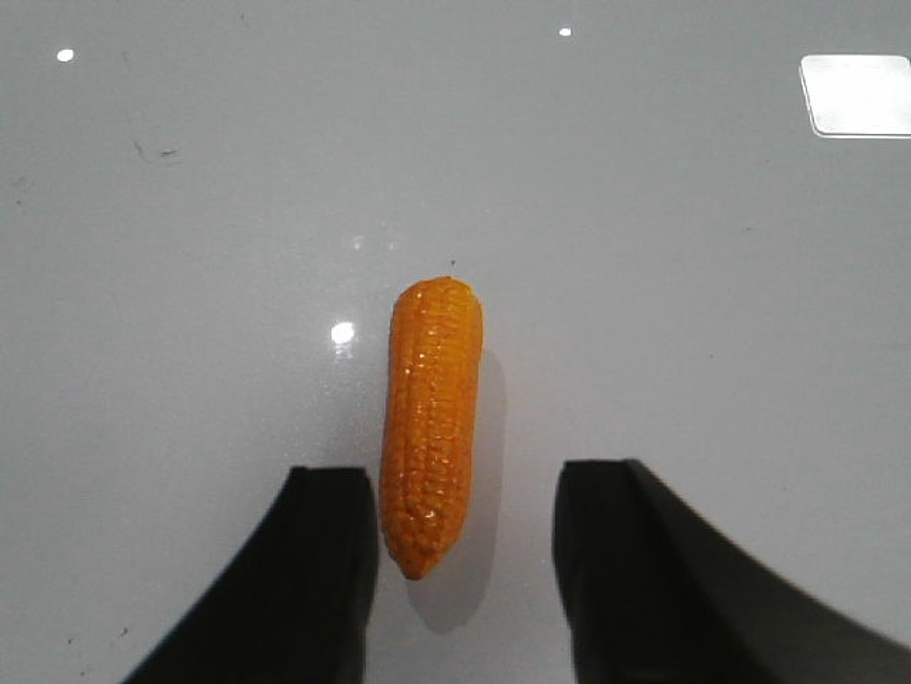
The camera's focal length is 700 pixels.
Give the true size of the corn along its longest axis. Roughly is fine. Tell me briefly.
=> Along its longest axis, the corn measures 0.13 meters.
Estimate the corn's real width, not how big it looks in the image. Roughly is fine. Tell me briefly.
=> In reality, the corn is 0.04 meters wide.
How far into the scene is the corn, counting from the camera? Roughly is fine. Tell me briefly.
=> From the lens, the corn is about 0.32 meters away.
